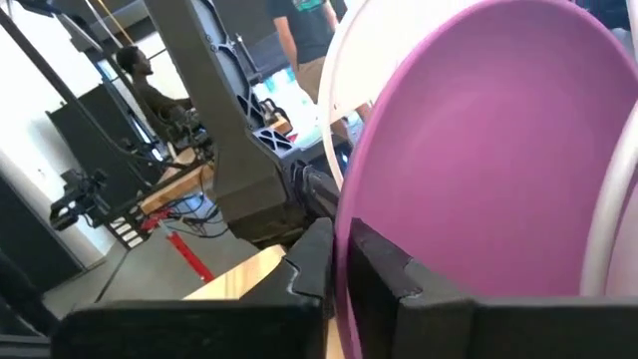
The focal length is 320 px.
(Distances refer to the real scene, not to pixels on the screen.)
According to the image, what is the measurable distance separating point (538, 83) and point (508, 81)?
0.052ft

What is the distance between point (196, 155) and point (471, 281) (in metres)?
1.608

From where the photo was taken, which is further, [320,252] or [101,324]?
[320,252]

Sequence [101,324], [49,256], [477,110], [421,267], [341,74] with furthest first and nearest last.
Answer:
[49,256], [341,74], [477,110], [421,267], [101,324]

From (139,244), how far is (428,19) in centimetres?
172.4

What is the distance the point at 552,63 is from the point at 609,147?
0.169 ft

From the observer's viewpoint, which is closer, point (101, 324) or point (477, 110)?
point (101, 324)

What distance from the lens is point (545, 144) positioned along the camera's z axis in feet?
0.471

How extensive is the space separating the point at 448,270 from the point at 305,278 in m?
0.090

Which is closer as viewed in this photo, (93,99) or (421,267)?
(421,267)

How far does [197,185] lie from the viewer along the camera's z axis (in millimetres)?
1485

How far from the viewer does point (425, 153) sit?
12.8 cm

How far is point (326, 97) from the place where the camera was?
187 millimetres

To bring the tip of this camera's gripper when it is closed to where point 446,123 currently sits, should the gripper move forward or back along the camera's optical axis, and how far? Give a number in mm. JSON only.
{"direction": "forward", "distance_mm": 21}

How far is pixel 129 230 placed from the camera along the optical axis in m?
1.552

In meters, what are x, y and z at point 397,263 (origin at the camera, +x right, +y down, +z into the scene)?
(0.018, 0.019, 0.071)

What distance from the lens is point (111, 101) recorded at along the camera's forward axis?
145.11 inches

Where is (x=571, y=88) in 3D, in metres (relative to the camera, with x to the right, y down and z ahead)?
(0.114, -0.039, 0.142)

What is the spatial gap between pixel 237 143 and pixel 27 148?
4.277 m

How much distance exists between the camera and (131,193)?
5.451ft

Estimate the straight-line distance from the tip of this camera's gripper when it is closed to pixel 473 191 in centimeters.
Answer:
6.3

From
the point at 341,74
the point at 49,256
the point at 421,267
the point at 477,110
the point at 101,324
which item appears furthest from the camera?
the point at 49,256

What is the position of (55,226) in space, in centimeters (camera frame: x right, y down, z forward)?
(-104.3, 20.1, 127.3)

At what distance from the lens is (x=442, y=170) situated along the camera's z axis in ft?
0.429

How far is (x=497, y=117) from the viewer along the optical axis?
0.137m

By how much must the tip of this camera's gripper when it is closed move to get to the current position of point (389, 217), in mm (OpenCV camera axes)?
(17, -3, 14)

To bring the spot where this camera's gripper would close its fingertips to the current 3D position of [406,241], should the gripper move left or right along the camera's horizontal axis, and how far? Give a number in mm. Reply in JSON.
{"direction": "right", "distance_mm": 25}
